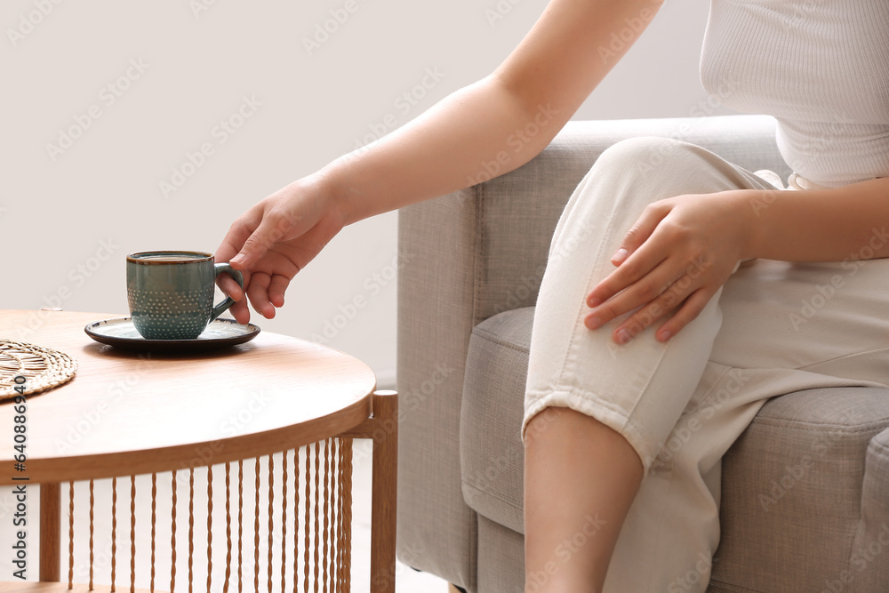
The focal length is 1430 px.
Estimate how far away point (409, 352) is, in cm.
165.5
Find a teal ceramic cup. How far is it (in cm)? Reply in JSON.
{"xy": [174, 292], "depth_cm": 119.7}
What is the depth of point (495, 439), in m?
1.461
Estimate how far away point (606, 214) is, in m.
1.184
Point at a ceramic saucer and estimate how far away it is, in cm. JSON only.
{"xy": [201, 342], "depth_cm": 121.2}
